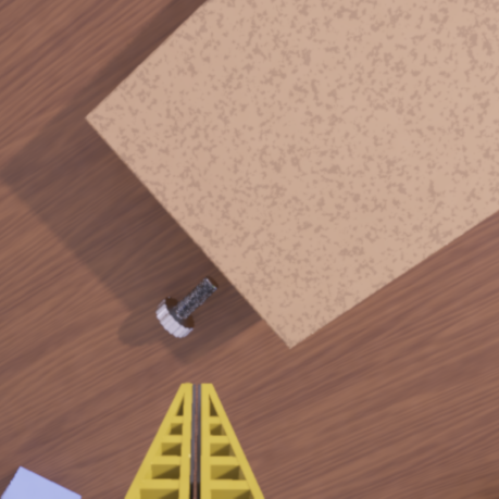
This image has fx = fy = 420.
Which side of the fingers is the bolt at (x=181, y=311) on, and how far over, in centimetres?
left 0.8
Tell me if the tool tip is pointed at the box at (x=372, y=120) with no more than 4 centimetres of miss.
no
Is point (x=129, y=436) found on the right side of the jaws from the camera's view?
no
